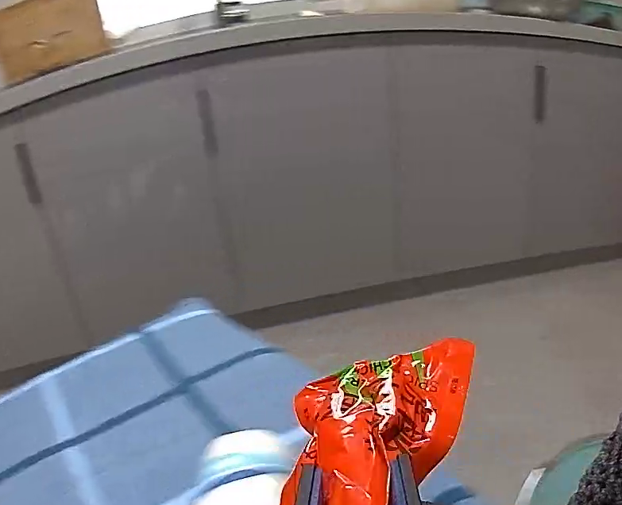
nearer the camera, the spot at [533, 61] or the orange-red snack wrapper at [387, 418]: the orange-red snack wrapper at [387, 418]
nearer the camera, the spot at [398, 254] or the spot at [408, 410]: the spot at [408, 410]
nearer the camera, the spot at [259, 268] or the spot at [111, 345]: the spot at [111, 345]
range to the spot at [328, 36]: 40.0 inches
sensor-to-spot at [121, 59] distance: 37.1 inches
